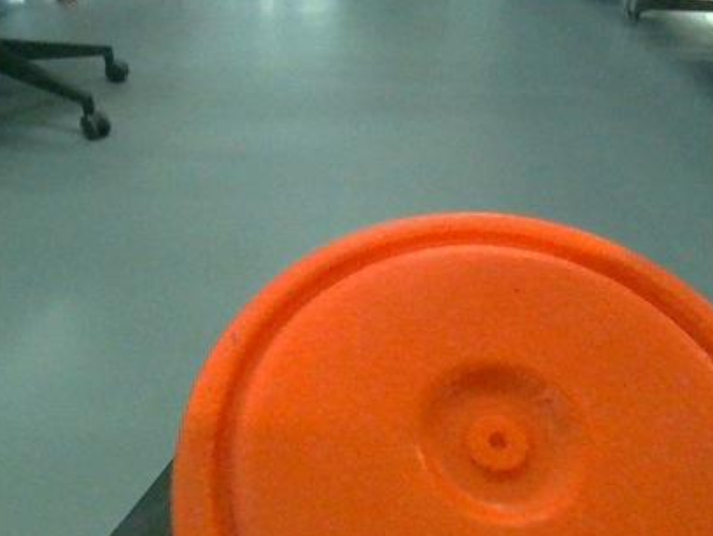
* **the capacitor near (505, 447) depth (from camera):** 6.8 cm
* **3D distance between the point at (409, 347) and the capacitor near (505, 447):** 1.3 cm
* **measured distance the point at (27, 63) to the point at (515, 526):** 176.9 cm
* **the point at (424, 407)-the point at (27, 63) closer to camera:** The point at (424, 407)
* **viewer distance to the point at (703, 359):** 6.7 cm
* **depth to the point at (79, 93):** 155.2 cm
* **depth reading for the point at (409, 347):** 6.8 cm
